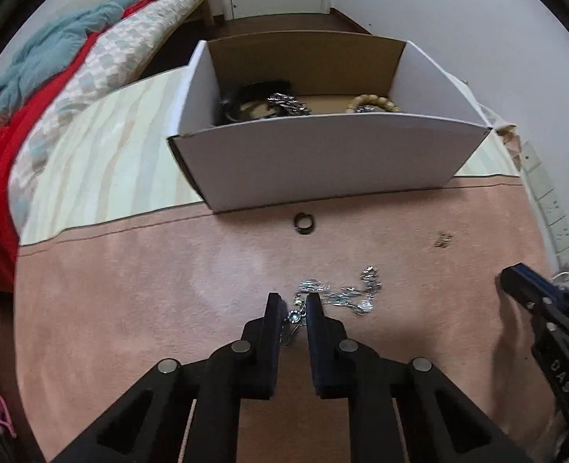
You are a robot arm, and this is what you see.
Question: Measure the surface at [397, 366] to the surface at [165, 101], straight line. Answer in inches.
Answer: 11.4 inches

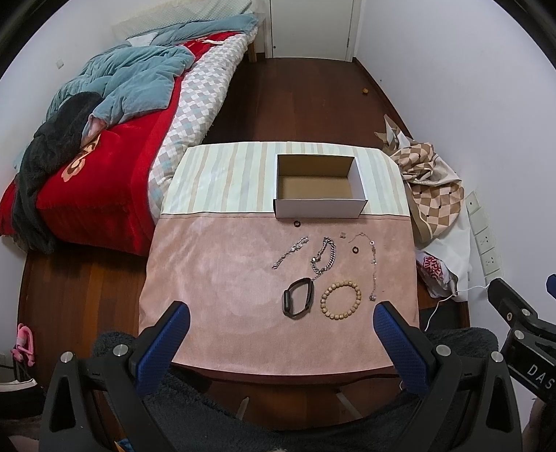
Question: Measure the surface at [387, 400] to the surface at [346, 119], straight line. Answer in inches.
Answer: 62.0 inches

